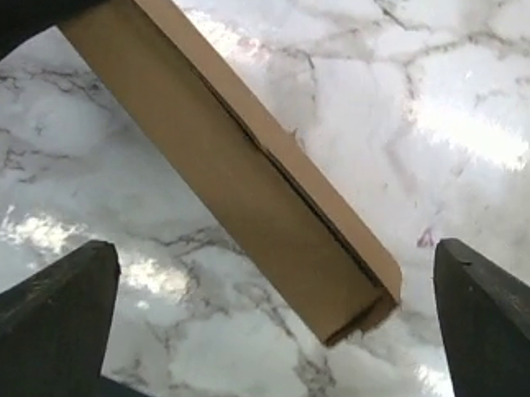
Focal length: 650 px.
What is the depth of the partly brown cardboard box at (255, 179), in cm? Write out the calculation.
Actual size ≈ 12.1 cm
Opposite edges: (106, 2), (377, 324)
Apparent size = √((377 - 106)² + (324 - 2)²) = 421 px
Distance = focal length · actual size / apparent size = 650 · 12.1 / 421 = 18.7 cm
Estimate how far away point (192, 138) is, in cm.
18.4
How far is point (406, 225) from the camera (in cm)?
27.3
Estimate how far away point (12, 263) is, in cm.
27.6
